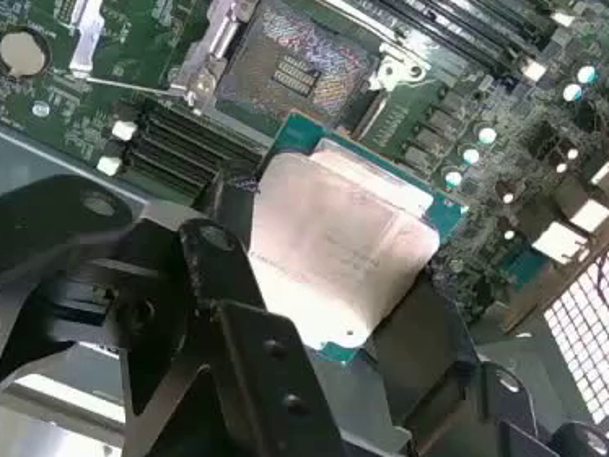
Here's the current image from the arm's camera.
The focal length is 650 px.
**Question:** How much distance separates the camera from the surface at (205, 174)? (in millimetres) Answer in a sentence.
**Answer:** It's about 328 millimetres away.

**Question:** From the camera, how far is the surface at (606, 261)? (in millimetres) Tell me briefly.
**Answer:** Roughly 306 millimetres.

**Question:** Estimate the distance from the camera to the surface at (573, 20). (in millimetres) Tell me briefly.
**Answer:** Looks like 274 millimetres.

**Question:** i need the depth for the surface at (528, 248)
(in millimetres) Answer in a sentence.
**Answer:** The surface at (528, 248) sits about 346 millimetres away.

**Question:** What's the as-the-crow-flies distance from the surface at (606, 261) to the surface at (600, 8)? (in millimetres) Answer in a sentence.
**Answer:** It's about 112 millimetres.

**Question:** Tell me the distance from the viewpoint to the surface at (600, 8). (in millimetres) Tell me briefly.
**Answer:** Around 290 millimetres.

**Question:** In this picture, how far from the camera is the surface at (225, 358)? (in millimetres) Tell me briefly.
**Answer:** 81 millimetres from the camera.

**Question:** Depth of the surface at (359, 415) from the viewer? (in millimetres) Tell me briefly.
**Answer:** Approximately 290 millimetres.

